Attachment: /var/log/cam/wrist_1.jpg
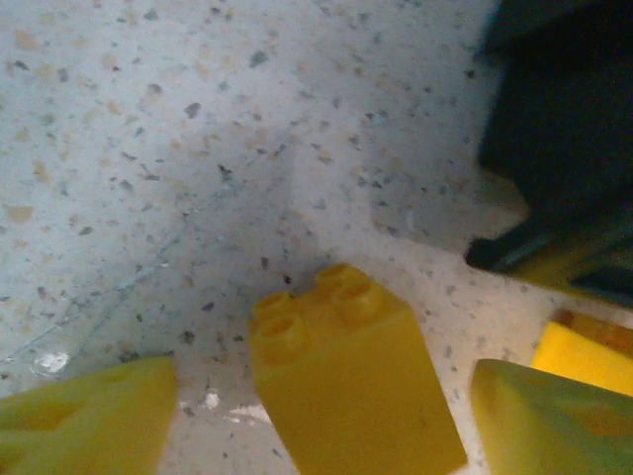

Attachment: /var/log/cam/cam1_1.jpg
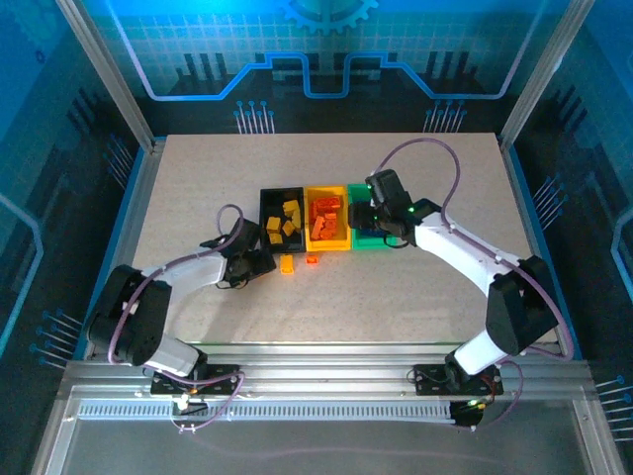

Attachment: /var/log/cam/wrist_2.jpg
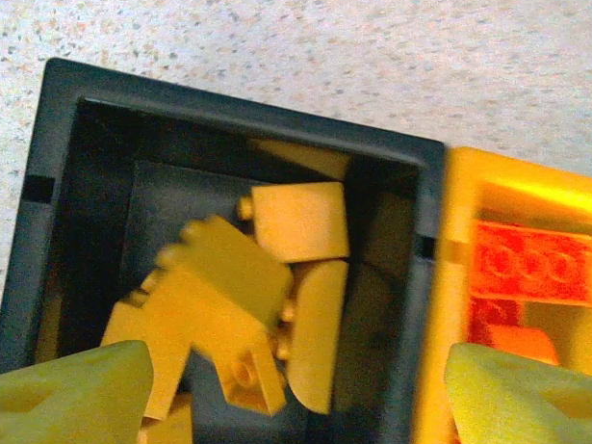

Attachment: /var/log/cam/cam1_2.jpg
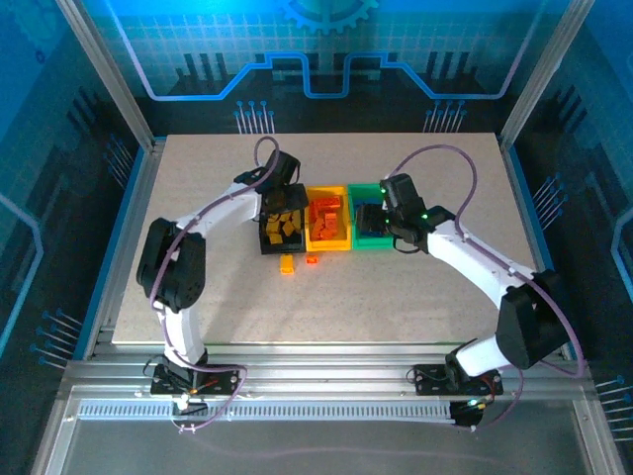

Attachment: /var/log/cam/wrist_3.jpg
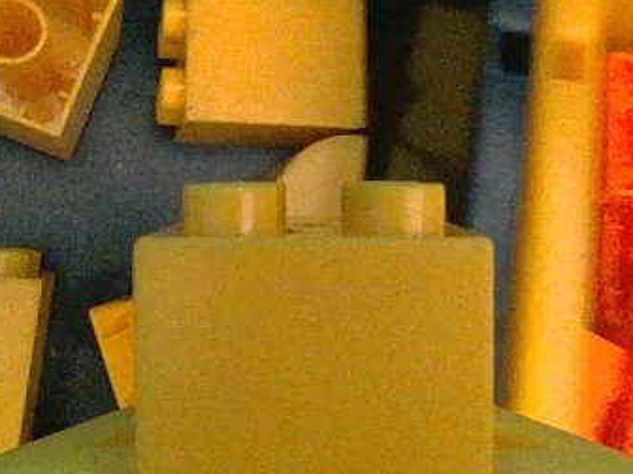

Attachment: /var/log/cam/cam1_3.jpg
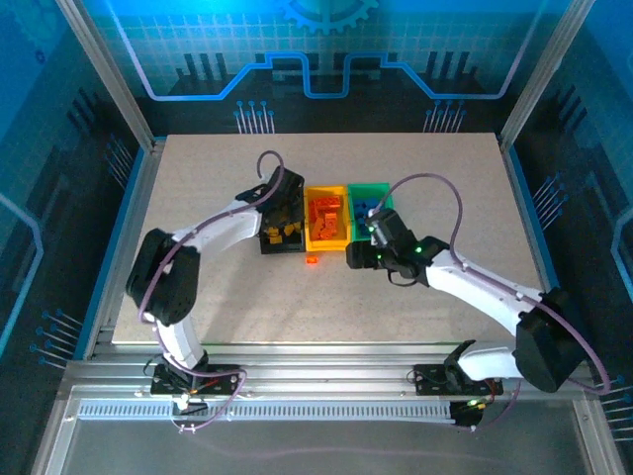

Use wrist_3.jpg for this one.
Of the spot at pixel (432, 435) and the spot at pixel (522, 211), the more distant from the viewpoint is the spot at pixel (522, 211).
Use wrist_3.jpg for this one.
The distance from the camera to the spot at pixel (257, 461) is 0.066 meters.
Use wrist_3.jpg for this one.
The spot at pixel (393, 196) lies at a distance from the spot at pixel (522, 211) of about 0.053 meters.
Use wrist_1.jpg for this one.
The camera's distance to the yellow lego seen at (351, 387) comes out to 0.071 meters.
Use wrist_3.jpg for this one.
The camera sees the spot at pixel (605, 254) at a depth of 0.177 meters.
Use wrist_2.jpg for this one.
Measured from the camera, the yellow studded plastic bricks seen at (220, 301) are 0.128 meters away.
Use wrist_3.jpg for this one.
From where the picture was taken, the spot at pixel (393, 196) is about 0.070 meters away.
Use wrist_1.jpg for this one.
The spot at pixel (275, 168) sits 0.092 meters from the camera.
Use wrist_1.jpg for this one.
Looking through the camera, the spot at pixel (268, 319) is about 0.085 meters away.
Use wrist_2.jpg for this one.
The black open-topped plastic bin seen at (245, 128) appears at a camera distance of 0.107 meters.
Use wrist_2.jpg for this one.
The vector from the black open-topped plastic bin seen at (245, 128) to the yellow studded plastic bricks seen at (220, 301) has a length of 0.059 meters.
